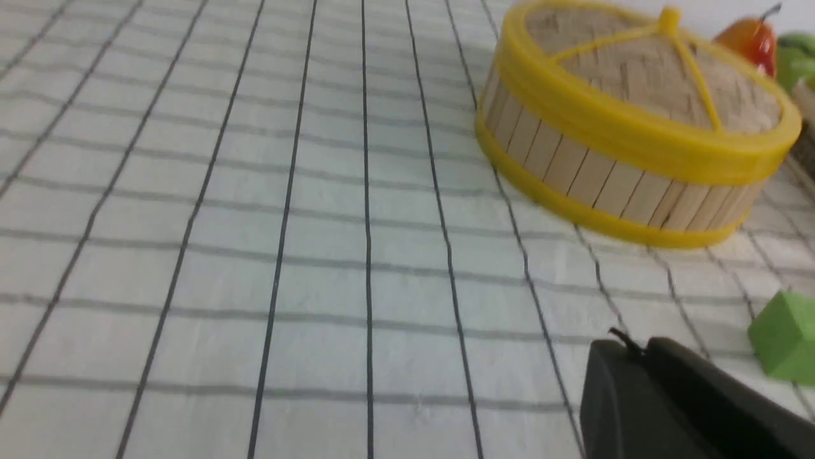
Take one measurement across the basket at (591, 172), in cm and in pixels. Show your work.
Physical size ≈ 20.6 cm
Opposite edges: (500, 37), (753, 202)
Size in the image = √((753 − 500)² + (202 − 37)²) = 302 px
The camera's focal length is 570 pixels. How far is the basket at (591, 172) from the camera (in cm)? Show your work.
Depth = focal length × physical size ÷ size in the image = 570 × 20.6 ÷ 302 = 38.9 cm
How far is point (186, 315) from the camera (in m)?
0.267
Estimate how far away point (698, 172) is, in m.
0.356
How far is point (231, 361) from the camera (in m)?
0.254
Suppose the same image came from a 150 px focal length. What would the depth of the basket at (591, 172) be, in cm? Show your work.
Depth = focal length × physical size ÷ size in the image = 150 × 20.6 ÷ 302 = 10.2 cm
